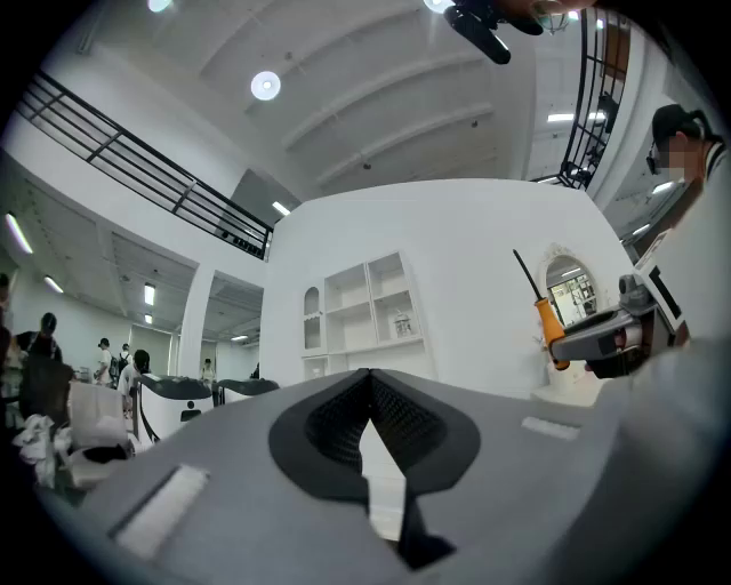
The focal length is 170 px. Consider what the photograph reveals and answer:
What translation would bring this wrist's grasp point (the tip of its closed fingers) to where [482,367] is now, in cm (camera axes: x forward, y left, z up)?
(79.8, -71.7, -43.9)

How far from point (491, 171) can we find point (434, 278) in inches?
204.01

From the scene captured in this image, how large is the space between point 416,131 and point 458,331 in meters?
4.573

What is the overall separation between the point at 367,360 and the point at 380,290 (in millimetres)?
563

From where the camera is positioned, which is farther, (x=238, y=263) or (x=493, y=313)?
(x=238, y=263)

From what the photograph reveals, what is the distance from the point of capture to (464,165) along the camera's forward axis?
3.752 m

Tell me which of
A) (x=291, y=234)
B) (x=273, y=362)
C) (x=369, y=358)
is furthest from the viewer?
(x=291, y=234)

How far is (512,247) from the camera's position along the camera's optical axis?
40.09 inches

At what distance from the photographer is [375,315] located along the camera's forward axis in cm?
112.0

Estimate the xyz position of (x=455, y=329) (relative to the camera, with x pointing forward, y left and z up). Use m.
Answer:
(1.063, -0.590, -0.272)

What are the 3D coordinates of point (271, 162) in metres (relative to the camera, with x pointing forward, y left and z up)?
(2.975, 2.082, 2.758)

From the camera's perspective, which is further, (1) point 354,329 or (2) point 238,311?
(2) point 238,311

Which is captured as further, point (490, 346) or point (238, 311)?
point (238, 311)

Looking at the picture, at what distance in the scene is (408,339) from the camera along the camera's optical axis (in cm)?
96.9

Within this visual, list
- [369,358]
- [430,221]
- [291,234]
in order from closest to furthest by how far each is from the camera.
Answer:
[369,358] < [430,221] < [291,234]

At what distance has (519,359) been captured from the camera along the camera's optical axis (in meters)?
0.813

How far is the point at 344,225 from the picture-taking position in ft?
6.188

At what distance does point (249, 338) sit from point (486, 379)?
20.116 feet

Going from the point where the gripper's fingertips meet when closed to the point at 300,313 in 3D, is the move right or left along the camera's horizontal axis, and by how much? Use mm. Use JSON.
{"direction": "left", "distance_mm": 572}

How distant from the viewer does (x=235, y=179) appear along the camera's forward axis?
8.008 ft

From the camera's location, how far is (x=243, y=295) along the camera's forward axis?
2659mm

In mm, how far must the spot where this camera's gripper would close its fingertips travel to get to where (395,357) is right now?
1193

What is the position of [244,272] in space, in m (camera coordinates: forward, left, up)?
(2.081, 1.677, 0.228)

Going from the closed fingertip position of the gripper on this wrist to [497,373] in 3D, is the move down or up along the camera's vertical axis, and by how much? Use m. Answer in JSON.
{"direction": "down", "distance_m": 0.467}

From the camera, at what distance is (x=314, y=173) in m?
4.098

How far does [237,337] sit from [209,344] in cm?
121.6

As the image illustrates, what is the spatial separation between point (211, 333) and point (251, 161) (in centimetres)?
537.4
